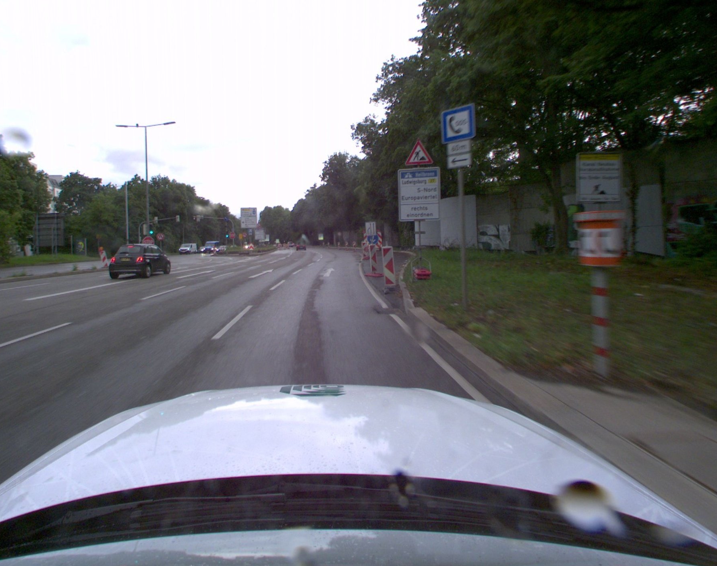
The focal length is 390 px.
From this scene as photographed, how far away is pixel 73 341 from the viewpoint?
5.51 m

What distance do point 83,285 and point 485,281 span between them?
1329cm

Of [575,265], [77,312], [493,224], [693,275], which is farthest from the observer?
[493,224]

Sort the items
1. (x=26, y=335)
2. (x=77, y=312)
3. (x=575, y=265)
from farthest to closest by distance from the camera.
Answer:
(x=575, y=265) → (x=77, y=312) → (x=26, y=335)

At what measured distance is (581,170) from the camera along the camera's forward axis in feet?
43.3

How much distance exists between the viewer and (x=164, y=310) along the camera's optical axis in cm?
812

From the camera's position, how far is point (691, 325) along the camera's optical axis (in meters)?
6.40

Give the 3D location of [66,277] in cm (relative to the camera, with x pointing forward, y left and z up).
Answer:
(1603, 1315, 19)

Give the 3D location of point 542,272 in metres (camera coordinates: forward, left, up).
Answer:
(12.29, -5.23, 0.38)

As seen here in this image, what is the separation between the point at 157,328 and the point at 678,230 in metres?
17.6

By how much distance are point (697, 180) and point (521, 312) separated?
501 inches

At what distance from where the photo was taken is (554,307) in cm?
754

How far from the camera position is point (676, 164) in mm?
15291

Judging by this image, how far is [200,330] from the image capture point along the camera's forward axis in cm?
646

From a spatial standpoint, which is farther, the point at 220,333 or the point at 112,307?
the point at 112,307

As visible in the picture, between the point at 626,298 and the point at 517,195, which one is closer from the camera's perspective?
the point at 626,298

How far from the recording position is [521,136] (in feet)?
52.7

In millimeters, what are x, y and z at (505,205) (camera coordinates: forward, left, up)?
(28372, -9956, 5423)

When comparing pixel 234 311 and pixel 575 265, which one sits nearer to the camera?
pixel 234 311

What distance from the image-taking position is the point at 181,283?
13300mm

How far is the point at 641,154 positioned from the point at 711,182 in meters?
2.21

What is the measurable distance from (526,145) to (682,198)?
18.0 feet

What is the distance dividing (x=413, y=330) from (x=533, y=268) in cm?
892
